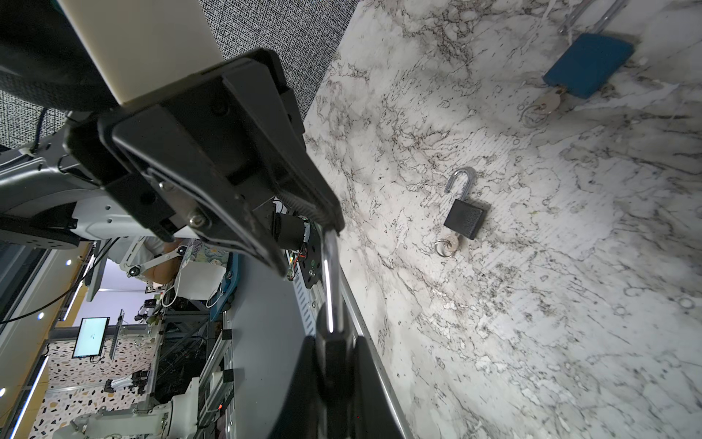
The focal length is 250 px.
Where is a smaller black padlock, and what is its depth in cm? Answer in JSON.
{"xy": [466, 215], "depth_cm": 23.3}
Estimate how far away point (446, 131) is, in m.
0.282
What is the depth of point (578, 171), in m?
0.184
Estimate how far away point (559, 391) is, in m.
0.170
